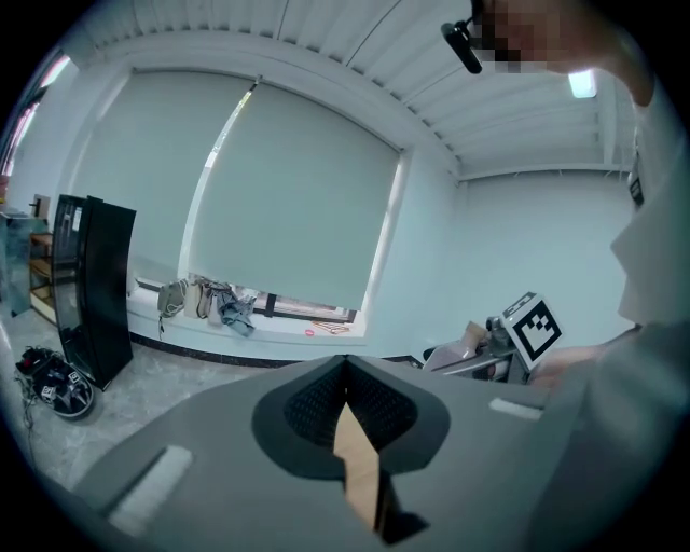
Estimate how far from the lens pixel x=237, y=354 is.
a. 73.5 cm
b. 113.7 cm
b
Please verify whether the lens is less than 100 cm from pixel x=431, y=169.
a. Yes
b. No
b
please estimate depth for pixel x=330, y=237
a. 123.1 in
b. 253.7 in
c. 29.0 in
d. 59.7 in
d
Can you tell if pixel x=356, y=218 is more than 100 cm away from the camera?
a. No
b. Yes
b
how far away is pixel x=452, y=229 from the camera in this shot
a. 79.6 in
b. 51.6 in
a
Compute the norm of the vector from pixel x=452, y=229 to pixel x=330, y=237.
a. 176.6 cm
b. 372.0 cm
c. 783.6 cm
a
